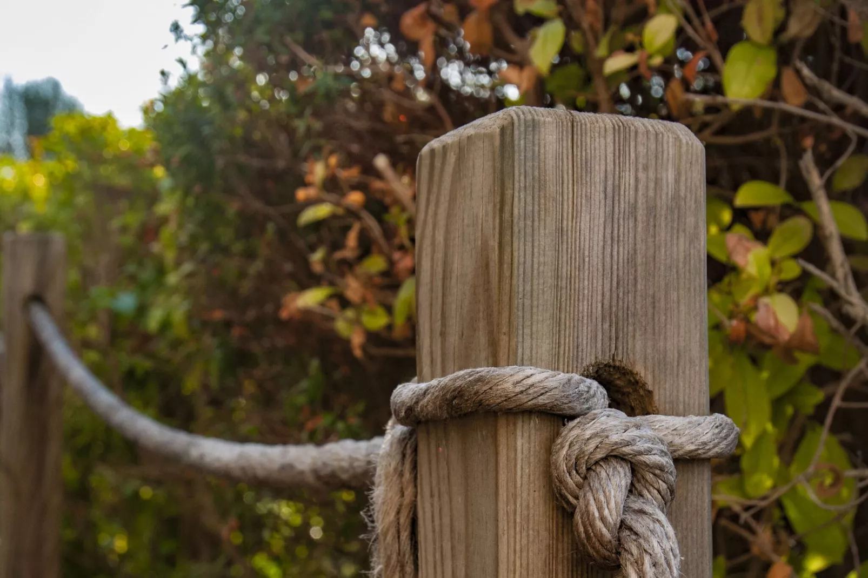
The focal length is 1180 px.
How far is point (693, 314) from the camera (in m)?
0.53
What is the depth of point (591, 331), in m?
0.50
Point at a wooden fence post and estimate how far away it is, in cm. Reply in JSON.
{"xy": [559, 304], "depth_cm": 49.5}
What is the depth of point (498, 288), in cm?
49.5
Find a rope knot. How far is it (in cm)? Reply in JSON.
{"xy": [631, 483], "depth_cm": 48.0}
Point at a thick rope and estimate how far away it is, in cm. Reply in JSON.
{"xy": [582, 465], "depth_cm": 47.3}
